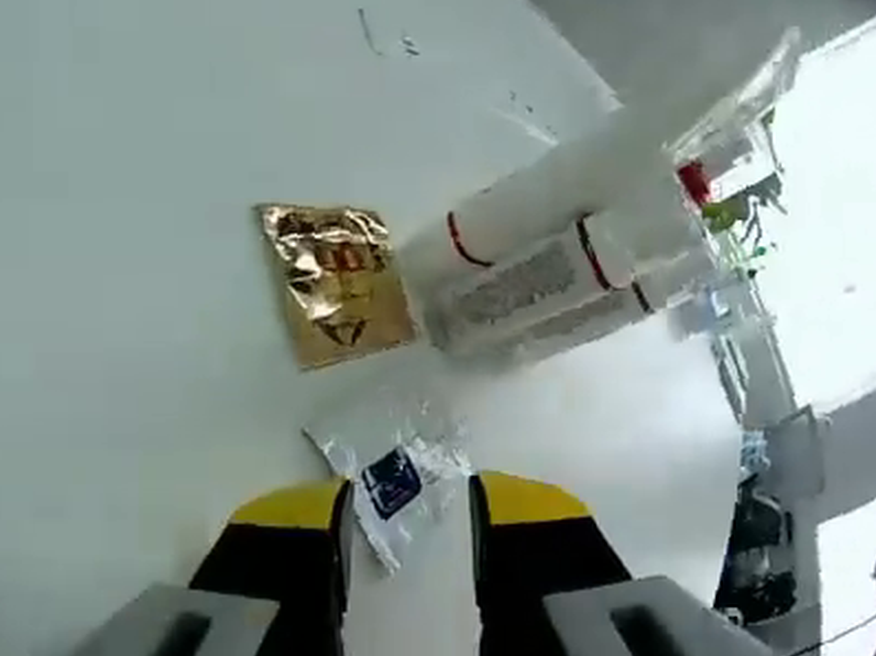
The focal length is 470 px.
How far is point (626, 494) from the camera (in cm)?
28.9
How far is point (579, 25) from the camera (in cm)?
233.8
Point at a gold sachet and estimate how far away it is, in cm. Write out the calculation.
Pixel: (344, 293)
Edges: (319, 207), (358, 354)
Size in the image = √((358 − 319)² + (354 − 207)²) = 152 px
Actual size ≈ 6.2 cm
Depth = focal length × actual size ÷ size in the image = 470 × 6.2 ÷ 152 = 19.2 cm
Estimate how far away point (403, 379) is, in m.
0.188
